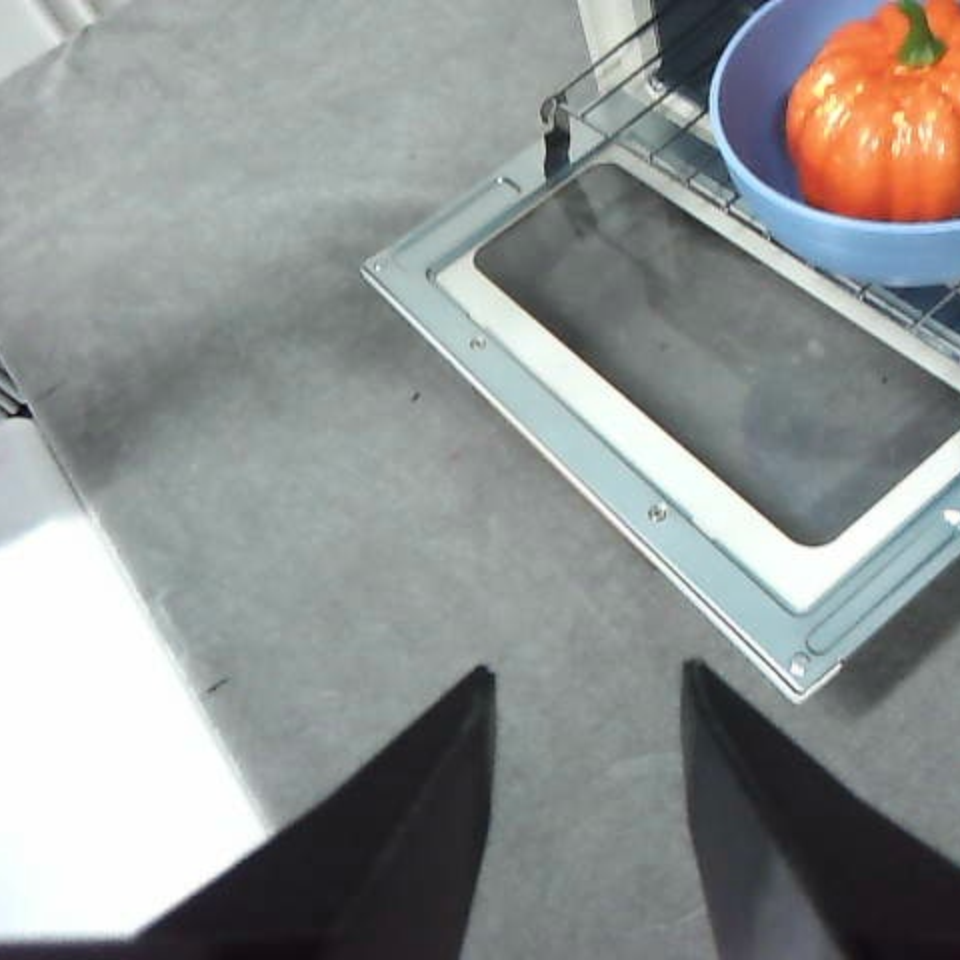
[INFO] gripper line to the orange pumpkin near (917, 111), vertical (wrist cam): Up: 8cm.
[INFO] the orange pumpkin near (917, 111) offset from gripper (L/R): Right: 10cm.
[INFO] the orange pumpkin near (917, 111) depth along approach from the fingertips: 20cm.
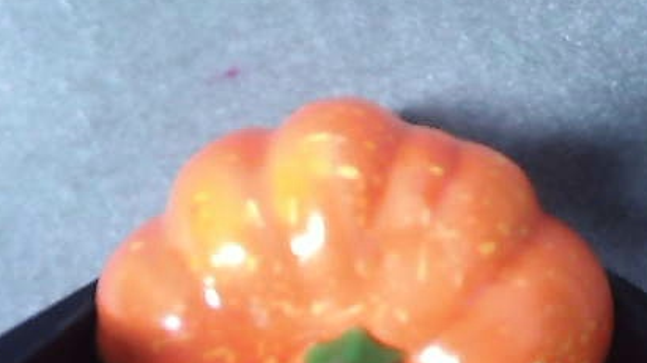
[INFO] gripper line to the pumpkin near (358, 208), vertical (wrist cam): Up: 3cm.
